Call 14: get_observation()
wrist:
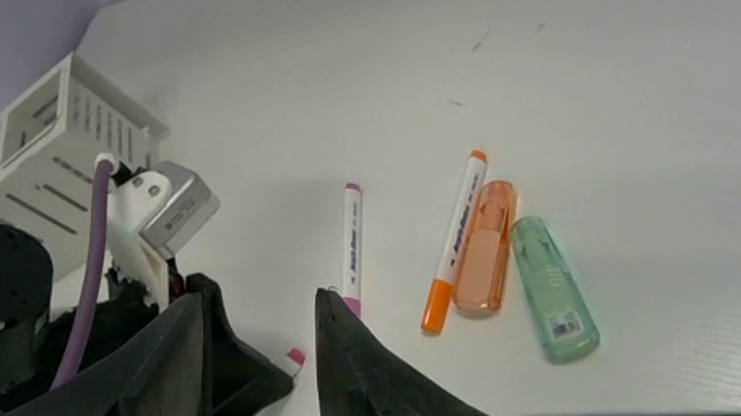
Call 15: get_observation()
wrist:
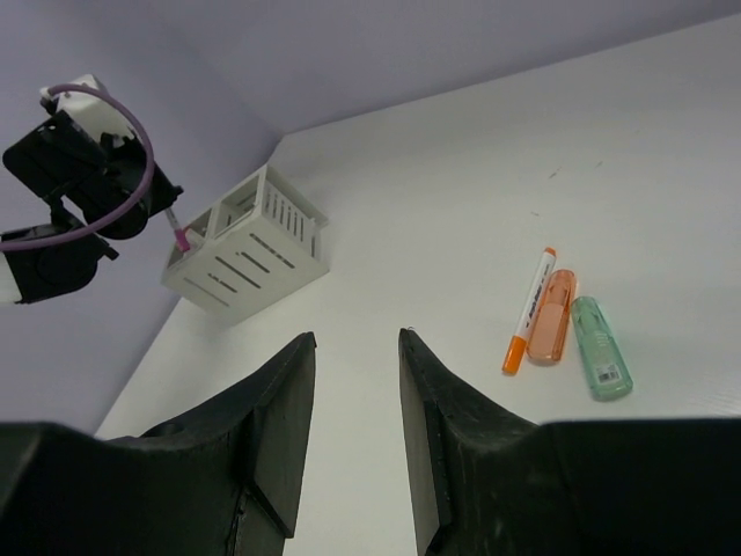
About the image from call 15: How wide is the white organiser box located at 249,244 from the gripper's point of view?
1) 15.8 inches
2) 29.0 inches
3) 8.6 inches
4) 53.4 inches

3) 8.6 inches

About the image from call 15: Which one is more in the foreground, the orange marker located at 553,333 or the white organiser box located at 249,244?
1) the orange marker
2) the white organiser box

1) the orange marker

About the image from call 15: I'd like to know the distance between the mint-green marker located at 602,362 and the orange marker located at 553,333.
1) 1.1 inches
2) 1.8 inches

2) 1.8 inches

